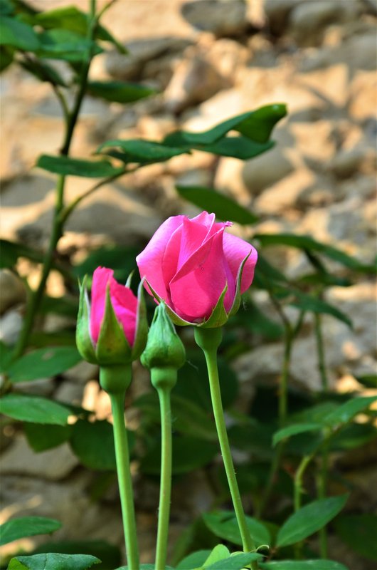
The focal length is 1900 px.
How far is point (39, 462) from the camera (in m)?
1.46
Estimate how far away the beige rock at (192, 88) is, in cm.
187.7
